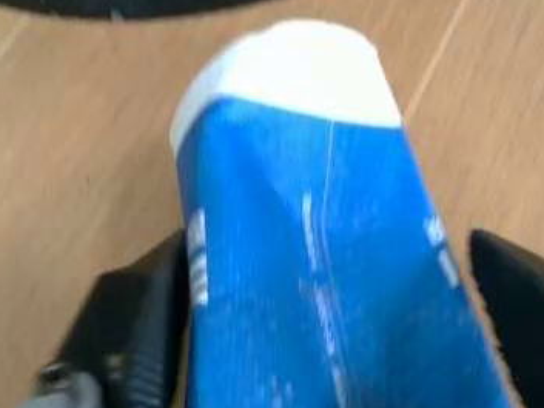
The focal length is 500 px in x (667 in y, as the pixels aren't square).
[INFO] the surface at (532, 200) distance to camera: 16.1 cm
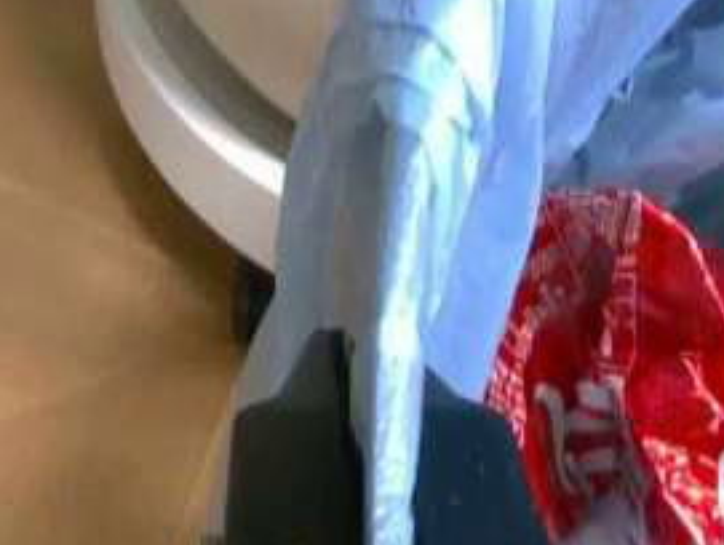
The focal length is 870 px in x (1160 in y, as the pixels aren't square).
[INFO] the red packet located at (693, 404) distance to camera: 19.5 cm
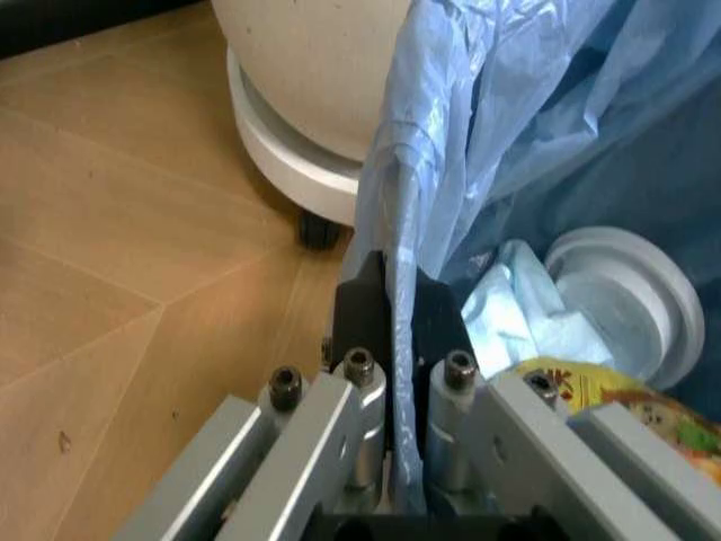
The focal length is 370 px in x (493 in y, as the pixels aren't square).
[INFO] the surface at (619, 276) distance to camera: 19.9 cm
